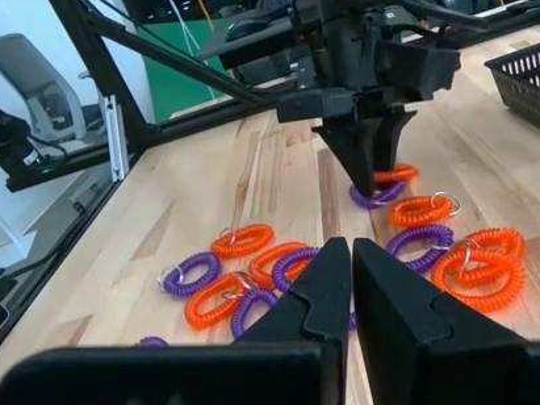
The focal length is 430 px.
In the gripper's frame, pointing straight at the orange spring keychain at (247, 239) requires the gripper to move down.
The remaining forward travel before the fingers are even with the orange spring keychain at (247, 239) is 26.9 centimeters.
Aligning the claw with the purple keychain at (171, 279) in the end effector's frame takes 13.8 centimeters left and 16.2 centimeters down.
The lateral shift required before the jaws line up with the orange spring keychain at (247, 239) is 7.3 centimeters left.
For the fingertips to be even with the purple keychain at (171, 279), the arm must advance 23.2 centimeters.
